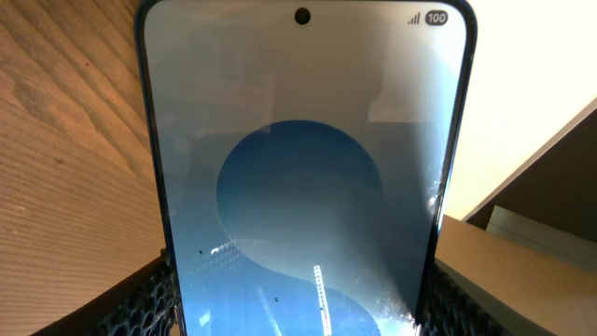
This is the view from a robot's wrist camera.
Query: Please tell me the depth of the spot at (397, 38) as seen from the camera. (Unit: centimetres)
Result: Around 6.6 centimetres.
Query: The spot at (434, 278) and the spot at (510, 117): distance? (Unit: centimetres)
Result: Around 49.1 centimetres.
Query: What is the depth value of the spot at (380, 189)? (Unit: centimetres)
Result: Around 7.8 centimetres.
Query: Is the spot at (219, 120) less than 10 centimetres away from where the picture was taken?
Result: Yes.
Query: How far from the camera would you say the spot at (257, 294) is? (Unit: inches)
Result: Around 3.5 inches.
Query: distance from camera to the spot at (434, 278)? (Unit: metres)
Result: Around 0.082 metres.
